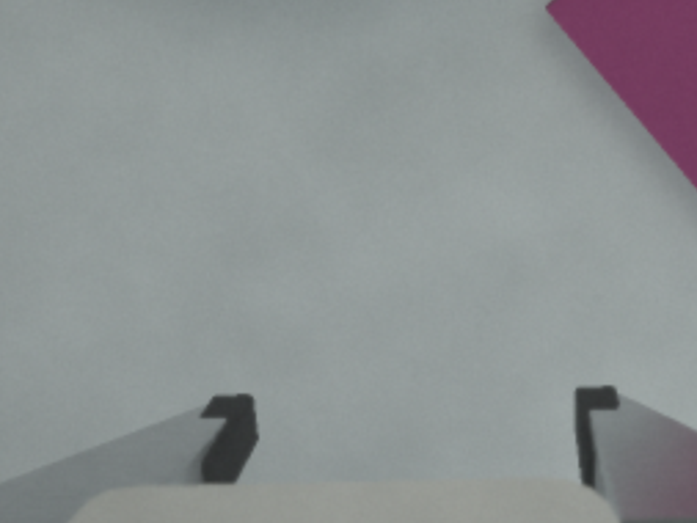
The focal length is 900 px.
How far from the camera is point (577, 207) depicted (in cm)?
21.1

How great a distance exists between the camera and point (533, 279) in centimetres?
21.9

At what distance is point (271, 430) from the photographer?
246mm

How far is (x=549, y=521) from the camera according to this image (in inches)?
3.05

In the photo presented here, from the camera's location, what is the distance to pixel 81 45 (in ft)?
0.707

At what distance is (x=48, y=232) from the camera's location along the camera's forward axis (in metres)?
0.234

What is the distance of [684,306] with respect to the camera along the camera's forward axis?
0.215 m

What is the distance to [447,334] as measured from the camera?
22.8 cm

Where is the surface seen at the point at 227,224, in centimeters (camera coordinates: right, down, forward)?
(-2.8, -0.9, 22.6)

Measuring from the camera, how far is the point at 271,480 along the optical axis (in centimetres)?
25.2
